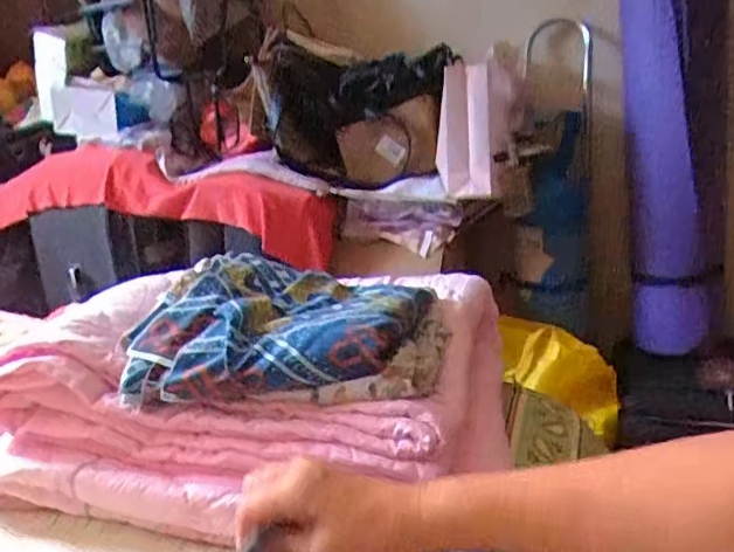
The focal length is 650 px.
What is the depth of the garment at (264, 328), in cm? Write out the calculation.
Edge pixels: (125, 334), (449, 334)
Real span ≈ 34.1 cm
Apparent span = 449 - 125 = 324 px
Distance = focal length × real span / apparent span = 650 × 34.1 / 324 = 68.4 cm
